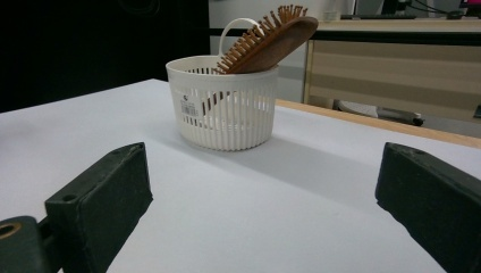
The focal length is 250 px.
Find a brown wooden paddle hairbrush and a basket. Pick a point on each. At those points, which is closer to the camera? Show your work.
Brown wooden paddle hairbrush: pixel (271, 40), depth ≈ 23.6 cm
Basket: pixel (225, 104), depth ≈ 28.8 cm
Depths: 23.6 < 28.8
Closer to the camera: brown wooden paddle hairbrush
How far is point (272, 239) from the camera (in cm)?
19.3
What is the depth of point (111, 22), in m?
1.347
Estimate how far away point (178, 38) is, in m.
1.542
